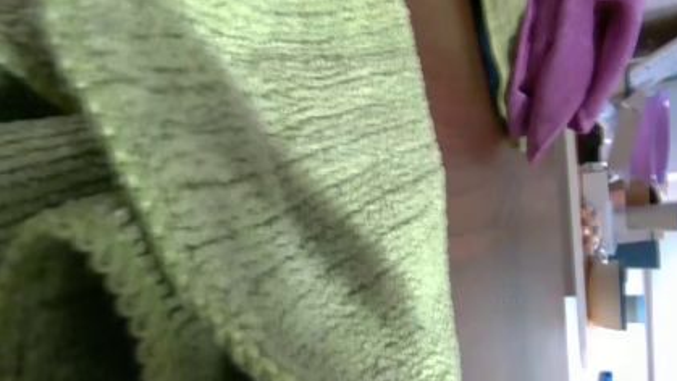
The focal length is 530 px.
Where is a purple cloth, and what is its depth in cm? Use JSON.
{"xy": [584, 16], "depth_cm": 36.1}
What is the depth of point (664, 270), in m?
3.066
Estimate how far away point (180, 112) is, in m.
0.074
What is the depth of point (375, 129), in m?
0.135
